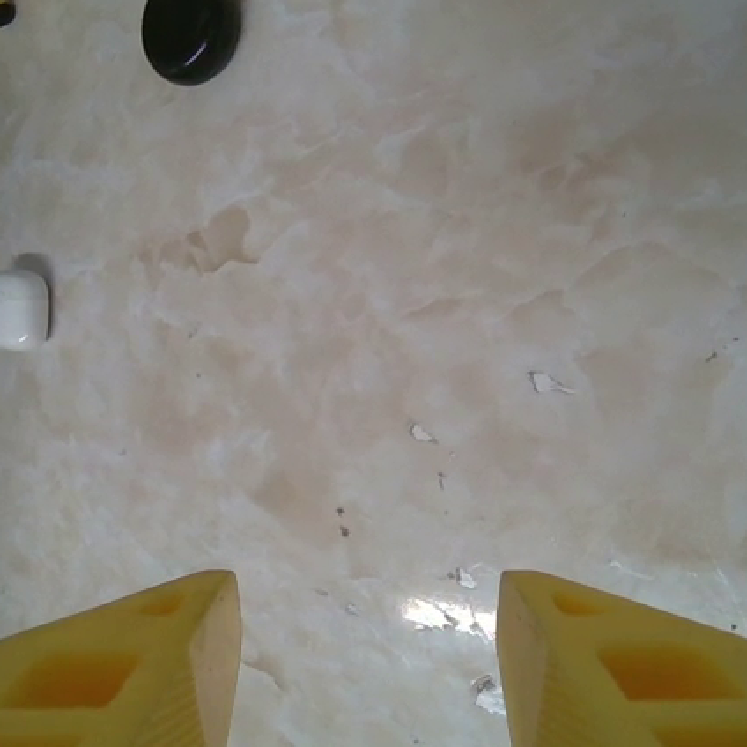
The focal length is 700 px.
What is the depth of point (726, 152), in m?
0.198
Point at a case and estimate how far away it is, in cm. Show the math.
Pixel: (18, 310)
Endpoints: (16, 268), (16, 349)
Size in pixels = 349 − 268 = 81 px
Physical size ≈ 4.5 cm
Distance = focal length × physical size / size in pixels = 700 × 4.5 / 81 = 38.9 cm
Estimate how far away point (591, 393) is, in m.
0.222
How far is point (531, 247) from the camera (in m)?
0.232
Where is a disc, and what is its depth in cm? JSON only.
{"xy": [189, 23], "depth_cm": 29.2}
